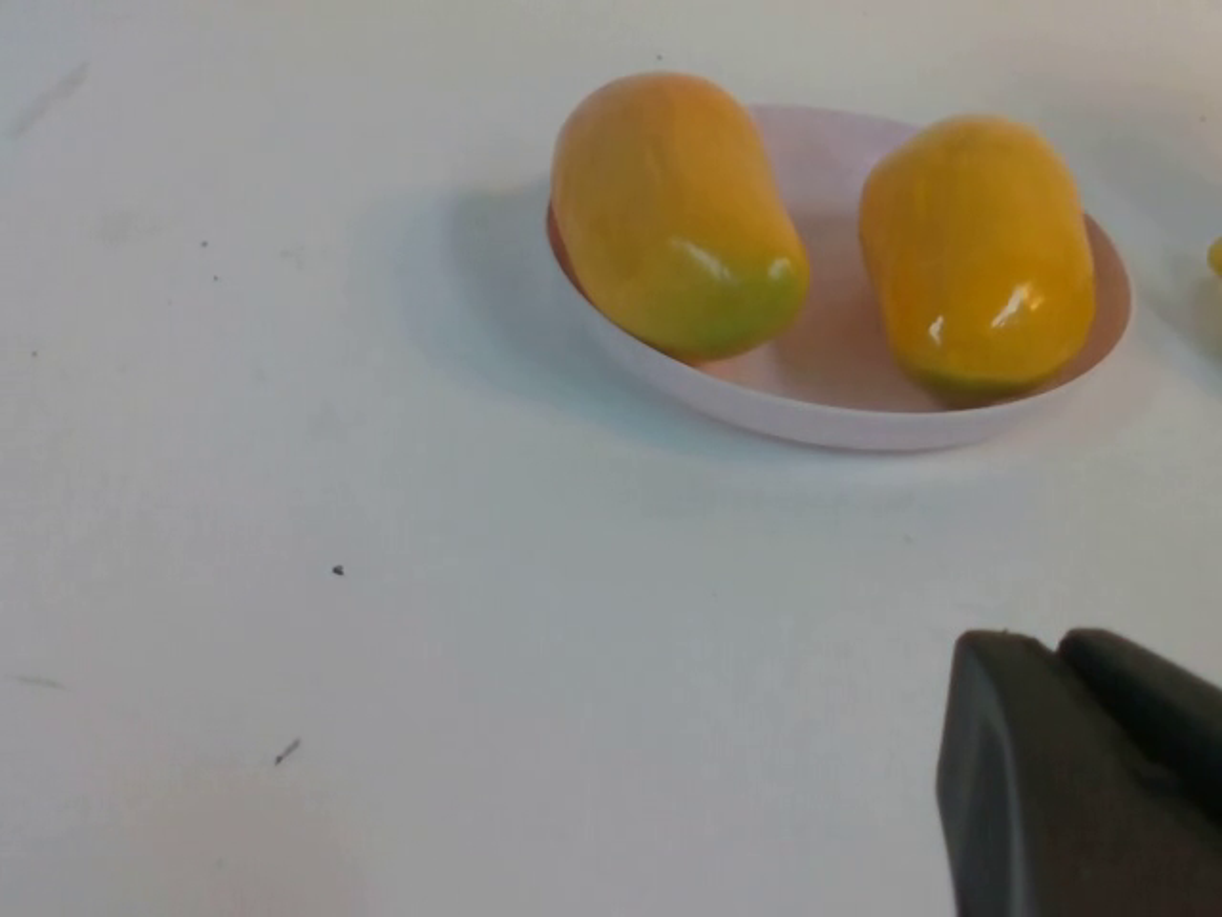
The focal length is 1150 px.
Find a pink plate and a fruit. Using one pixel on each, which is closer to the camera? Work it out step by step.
Pink plate: pixel (825, 383), depth: about 34.8 cm
Fruit: pixel (684, 249), depth: about 30.7 cm
Comparison: 30.7 < 34.8
Answer: fruit
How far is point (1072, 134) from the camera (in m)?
0.497
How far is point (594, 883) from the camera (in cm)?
22.7
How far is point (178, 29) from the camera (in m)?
0.501
